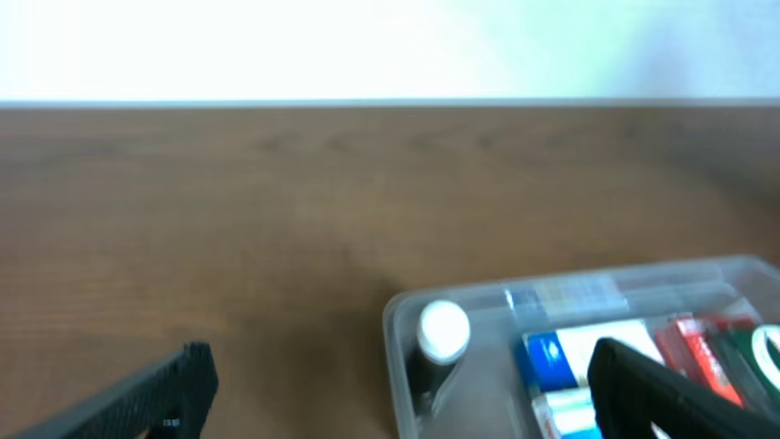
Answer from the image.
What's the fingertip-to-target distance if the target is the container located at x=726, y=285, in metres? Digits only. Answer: 0.366
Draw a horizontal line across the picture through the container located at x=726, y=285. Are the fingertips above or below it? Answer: below
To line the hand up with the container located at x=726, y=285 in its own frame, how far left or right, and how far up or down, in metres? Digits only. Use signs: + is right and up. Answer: (0.280, -0.122)
